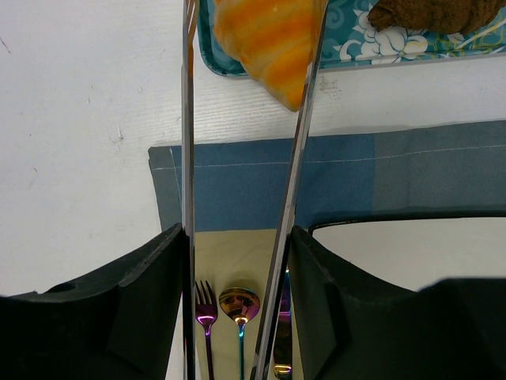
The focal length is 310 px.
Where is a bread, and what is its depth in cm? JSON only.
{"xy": [269, 35], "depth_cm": 20.8}
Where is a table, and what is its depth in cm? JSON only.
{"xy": [80, 102], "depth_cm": 28.2}
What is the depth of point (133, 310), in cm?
8.2
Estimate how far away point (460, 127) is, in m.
0.259
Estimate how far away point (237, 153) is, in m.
0.277
